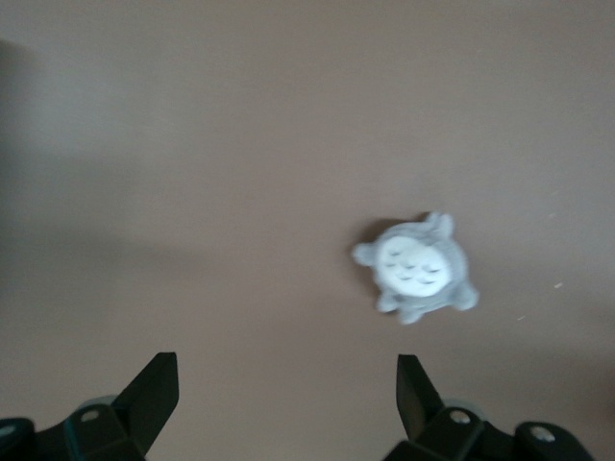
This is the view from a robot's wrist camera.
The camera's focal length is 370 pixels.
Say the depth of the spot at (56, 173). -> 35.5 centimeters
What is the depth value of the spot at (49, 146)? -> 35.1 centimeters
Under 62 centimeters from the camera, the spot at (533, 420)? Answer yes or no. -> yes
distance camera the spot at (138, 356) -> 39.1 centimeters
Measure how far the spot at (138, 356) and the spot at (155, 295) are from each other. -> 7.0 centimeters
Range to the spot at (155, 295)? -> 38.3 centimeters
